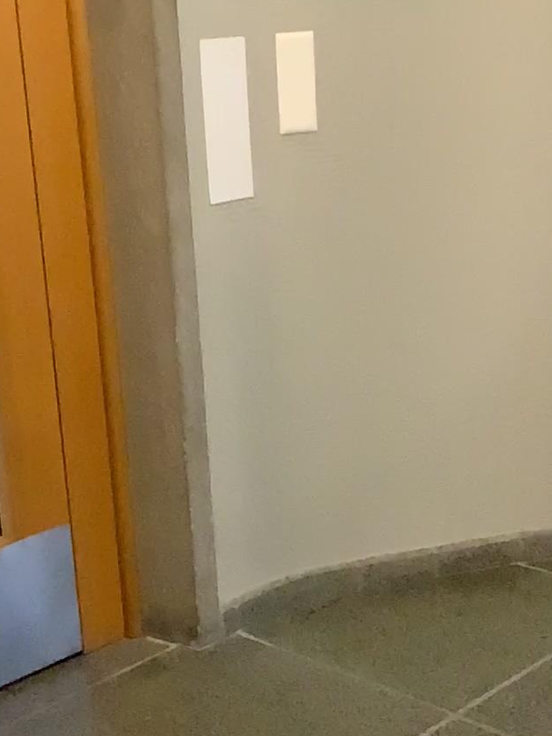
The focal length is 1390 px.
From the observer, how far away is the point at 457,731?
2678 mm

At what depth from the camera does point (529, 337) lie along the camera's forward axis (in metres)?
3.39

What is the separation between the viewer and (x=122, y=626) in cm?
308

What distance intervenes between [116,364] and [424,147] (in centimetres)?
87

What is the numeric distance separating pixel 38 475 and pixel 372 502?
2.76 ft

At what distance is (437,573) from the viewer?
339 cm

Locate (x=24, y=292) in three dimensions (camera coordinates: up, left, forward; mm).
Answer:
(157, 520, 2884)

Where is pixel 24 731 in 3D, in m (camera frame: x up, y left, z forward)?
(-0.74, 0.51, 2.77)

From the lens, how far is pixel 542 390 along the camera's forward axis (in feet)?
11.3

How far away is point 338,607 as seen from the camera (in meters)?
3.25

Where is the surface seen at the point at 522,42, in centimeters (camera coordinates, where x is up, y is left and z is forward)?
(73, -56, 321)

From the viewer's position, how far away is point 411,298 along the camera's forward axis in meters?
3.28

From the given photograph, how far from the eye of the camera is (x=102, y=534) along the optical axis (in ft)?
9.99

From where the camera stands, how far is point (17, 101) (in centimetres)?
281
